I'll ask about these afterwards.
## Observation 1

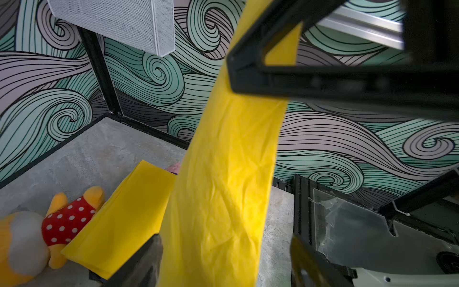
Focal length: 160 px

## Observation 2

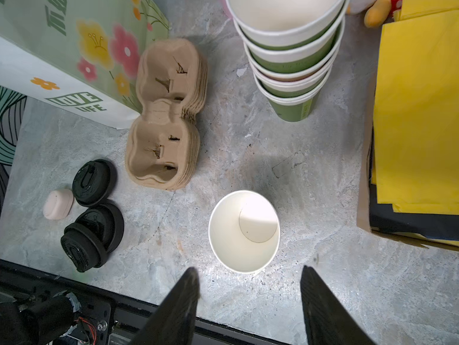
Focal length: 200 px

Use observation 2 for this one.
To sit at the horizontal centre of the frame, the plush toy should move left.
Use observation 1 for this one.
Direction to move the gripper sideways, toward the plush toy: left.
